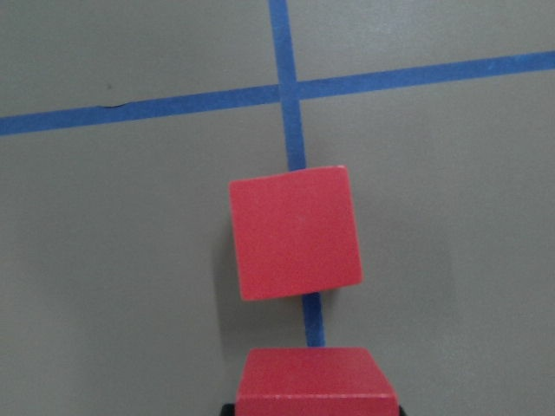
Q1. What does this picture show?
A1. Two red blocks are seen from above a grey surface marked with crossing blue lines.

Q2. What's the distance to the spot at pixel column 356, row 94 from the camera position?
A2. Around 218 mm.

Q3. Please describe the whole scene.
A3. The camera looks down on a plain grey surface with blue lines that cross in the upper part of the view. A red block sits on the line below the crossing, and another red block is at the bottom edge, between dark parts that look like gripper fingers.

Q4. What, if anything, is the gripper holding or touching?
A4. It appears to be holding a red block at the bottom edge of the view.

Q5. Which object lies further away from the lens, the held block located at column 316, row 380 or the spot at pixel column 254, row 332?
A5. The spot at pixel column 254, row 332.

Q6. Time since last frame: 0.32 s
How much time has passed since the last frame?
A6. 0.32 s

